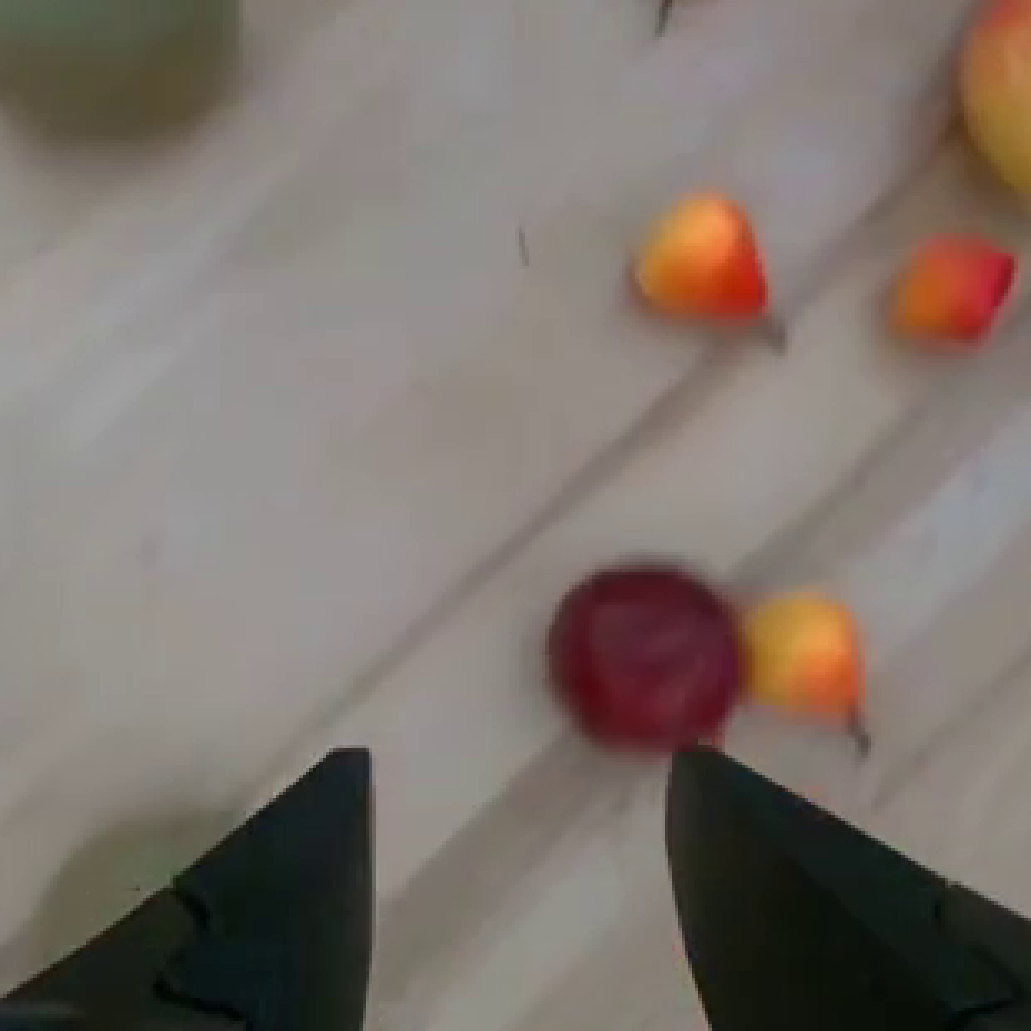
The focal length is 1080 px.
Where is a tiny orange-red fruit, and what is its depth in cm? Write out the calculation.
Pixel: (806, 656)
Edge pixels: (800, 589), (806, 719)
Span in pixels = √((806 − 800)² + (719 − 589)²) = 130 px
True span ≈ 3.3 cm
Depth = focal length × true span / span in pixels = 1080 × 3.3 / 130 = 27.4 cm
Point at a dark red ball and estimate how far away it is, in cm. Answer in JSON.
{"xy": [646, 656], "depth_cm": 24.9}
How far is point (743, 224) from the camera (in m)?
0.273
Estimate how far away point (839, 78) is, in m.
0.303
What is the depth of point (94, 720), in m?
0.285
